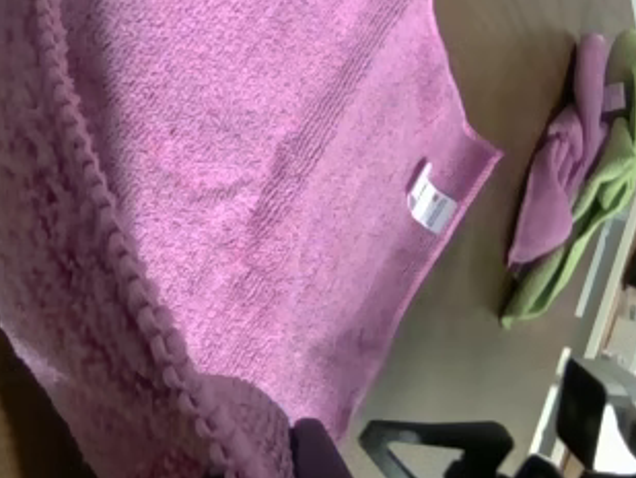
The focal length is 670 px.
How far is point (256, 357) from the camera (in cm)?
26.3
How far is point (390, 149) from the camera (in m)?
0.31
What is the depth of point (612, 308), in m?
1.21
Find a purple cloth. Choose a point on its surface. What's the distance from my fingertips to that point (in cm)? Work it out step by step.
Where the fingertips would meet: pixel (266, 452), depth ≈ 9.5 cm
Purple cloth: pixel (577, 132), depth ≈ 51.8 cm
Forward = object depth − fingertip depth = 51.8 − 9.5 = 42.3 cm
Right of the fingertips ≈ 23.8 cm
Down from the fingertips ≈ -9.8 cm
Total distance = √(forward² + right² + down²) = √(42.3² + 23.8² + (-9.8)²) = 49.5 cm
